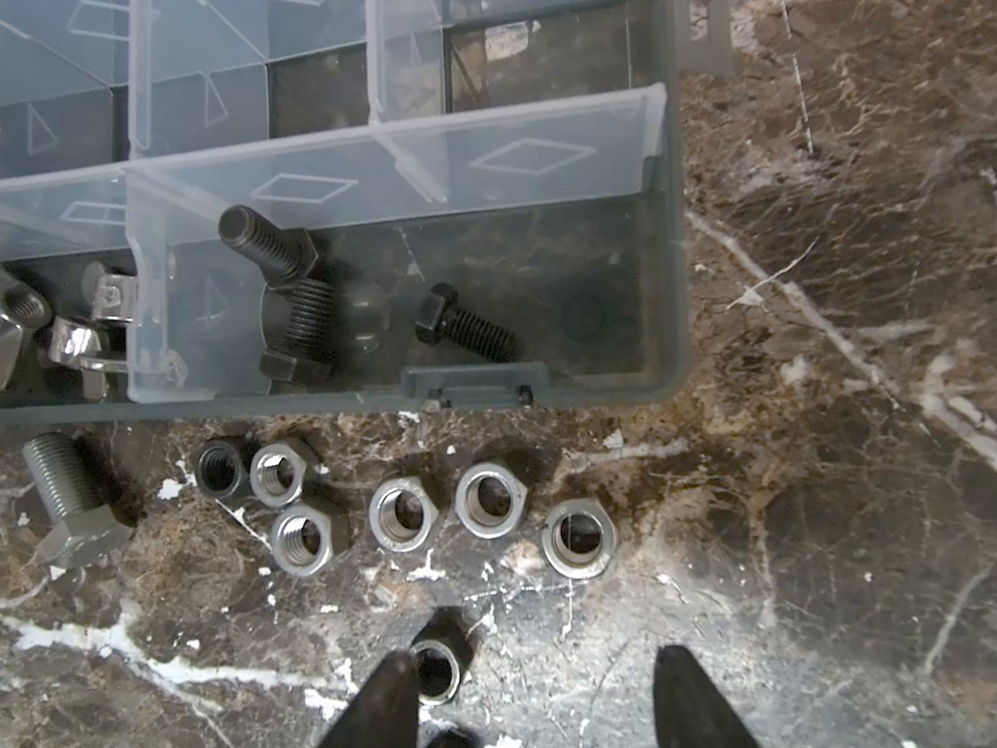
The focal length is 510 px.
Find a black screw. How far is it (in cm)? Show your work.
Location: (441, 322)
Endpoints: (419, 309), (513, 334)
Apparent size = sqrt((513 - 419)**2 + (334 - 309)**2) = 97 px
True size ~ 3.1 cm
Distance = focal length * true size / apparent size = 510 * 3.1 / 97 = 16.3 cm
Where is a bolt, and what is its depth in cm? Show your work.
Location: (87, 534)
Endpoints: (22, 447), (98, 558)
Apparent size = sqrt((98 - 22)**2 + (558 - 447)**2) = 135 px
True size ~ 5.1 cm
Distance = focal length * true size / apparent size = 510 * 5.1 / 135 = 19.3 cm
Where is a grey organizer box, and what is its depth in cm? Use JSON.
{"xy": [346, 60], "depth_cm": 19.4}
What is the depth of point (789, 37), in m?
0.167
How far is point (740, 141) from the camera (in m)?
0.169
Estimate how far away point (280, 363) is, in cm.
16.8
